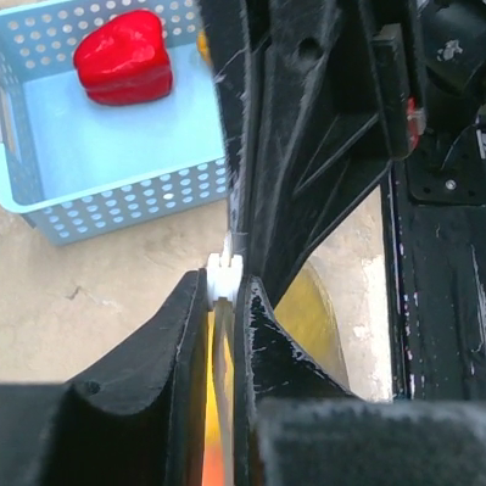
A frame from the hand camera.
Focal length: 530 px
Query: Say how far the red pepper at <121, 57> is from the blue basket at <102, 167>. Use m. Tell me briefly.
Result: Close to 0.100 m.
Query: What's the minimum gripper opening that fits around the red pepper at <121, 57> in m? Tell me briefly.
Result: I'd put it at 0.082 m.
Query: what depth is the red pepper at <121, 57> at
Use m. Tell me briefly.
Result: Maybe 0.474 m.
